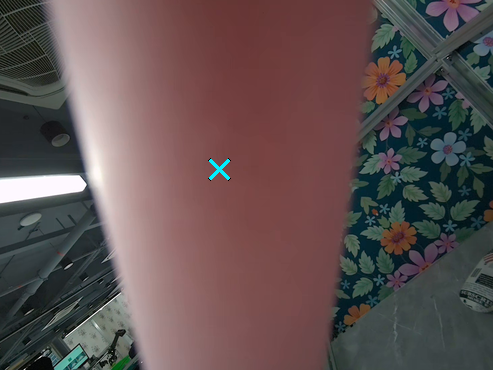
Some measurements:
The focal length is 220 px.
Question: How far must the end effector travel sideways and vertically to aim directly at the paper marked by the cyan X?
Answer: left by 0.4 centimetres, up by 7.1 centimetres

